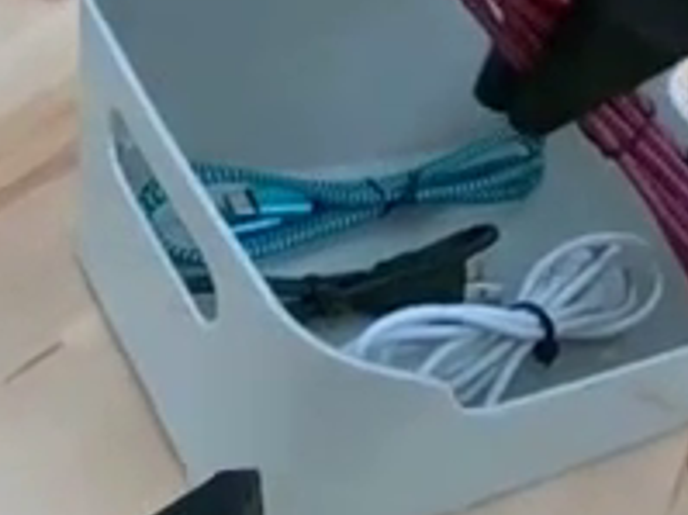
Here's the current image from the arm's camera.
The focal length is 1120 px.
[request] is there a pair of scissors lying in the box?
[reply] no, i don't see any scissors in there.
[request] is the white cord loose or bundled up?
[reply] it's coiled up and tied in a bundle.
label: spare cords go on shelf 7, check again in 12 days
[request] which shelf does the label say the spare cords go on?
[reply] the label says they go on shelf 7.
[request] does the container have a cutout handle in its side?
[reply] yes, an oval slot
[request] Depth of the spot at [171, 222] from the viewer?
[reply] Roughly 11.1 inches from the viewpoint.
